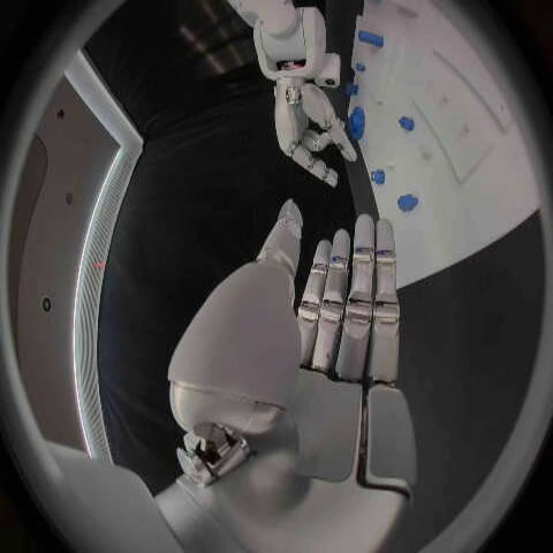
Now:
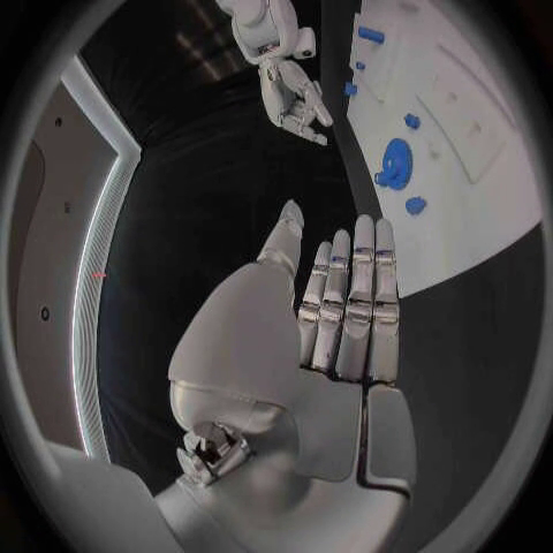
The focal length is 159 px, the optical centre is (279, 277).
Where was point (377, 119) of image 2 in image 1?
[374, 120]
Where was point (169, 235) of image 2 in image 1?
[171, 227]
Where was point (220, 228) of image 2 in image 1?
[221, 221]
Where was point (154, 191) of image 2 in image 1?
[156, 184]
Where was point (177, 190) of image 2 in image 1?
[179, 183]
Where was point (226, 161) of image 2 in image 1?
[228, 155]
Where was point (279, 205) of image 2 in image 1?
[278, 204]
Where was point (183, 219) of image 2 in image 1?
[185, 212]
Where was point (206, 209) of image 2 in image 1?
[208, 202]
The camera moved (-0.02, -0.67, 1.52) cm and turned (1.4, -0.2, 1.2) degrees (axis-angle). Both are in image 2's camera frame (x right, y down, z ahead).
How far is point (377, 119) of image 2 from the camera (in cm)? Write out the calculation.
Same point in image 1: (374, 120)
Lens distortion: too large to triangulate
Estimated depth: about 18.2 cm
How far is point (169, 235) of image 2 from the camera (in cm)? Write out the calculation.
Same point in image 1: (171, 227)
Lens distortion: too large to triangulate
Estimated depth: about 83.4 cm
